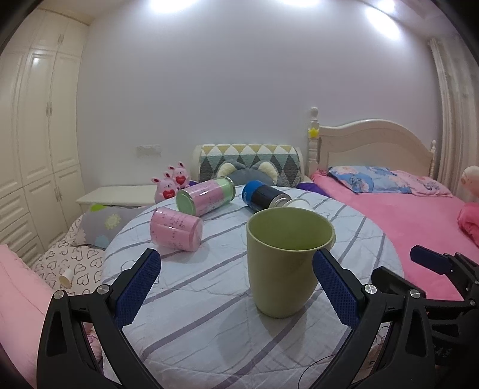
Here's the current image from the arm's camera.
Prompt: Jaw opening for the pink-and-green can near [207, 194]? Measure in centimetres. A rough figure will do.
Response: Best guess: 6 cm.

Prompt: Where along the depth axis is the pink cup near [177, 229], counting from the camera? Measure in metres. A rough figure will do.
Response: I'd say 0.25 m.

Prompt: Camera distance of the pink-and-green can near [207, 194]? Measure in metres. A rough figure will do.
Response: Roughly 0.38 m.

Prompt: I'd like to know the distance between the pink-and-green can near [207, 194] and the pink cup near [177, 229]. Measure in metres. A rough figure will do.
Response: ~0.14 m

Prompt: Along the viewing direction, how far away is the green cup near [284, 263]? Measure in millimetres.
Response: About 123 mm.

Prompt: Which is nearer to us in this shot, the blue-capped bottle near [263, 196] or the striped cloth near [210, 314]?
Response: The striped cloth is closest.

